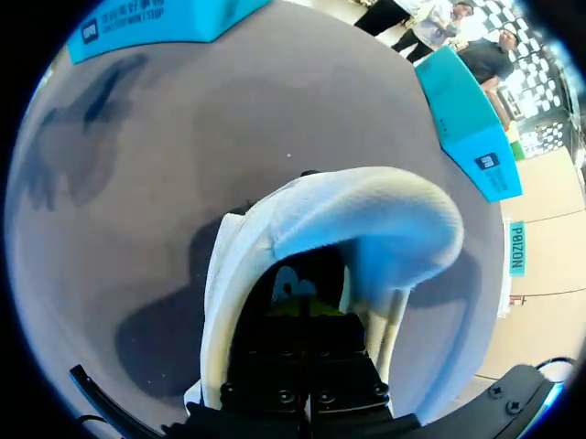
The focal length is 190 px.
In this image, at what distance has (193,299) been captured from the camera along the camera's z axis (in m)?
0.111

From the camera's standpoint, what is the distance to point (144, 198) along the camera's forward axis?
0.344 feet

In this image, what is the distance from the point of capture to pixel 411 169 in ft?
0.720

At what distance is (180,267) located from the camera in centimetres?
11.1

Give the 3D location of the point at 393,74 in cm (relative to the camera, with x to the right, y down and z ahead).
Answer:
(17.3, -29.8, 26.5)

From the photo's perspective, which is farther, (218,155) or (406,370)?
(406,370)

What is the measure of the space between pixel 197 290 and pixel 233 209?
0.064 meters

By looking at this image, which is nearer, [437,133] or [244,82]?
[244,82]

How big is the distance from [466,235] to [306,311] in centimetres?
36.5

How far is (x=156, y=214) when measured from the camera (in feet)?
0.355

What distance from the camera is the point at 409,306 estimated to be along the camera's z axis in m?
0.189

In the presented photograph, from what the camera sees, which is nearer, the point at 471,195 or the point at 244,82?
the point at 244,82

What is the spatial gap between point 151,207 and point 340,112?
20.4 centimetres

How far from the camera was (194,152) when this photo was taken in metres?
0.124

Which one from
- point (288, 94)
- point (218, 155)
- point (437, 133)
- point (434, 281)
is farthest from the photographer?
point (437, 133)

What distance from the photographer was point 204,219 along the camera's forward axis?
12.3 cm

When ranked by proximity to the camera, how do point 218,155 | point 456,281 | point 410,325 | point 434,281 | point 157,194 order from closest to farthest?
point 157,194 → point 218,155 → point 410,325 → point 434,281 → point 456,281

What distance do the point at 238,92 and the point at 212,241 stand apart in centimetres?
13.9

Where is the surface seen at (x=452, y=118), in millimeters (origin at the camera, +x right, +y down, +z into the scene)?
(280, -204, 245)

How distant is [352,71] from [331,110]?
0.115m

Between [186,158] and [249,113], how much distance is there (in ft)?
0.222

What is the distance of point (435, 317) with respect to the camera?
211 mm

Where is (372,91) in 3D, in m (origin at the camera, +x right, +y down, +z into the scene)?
(0.096, -0.193, 0.219)
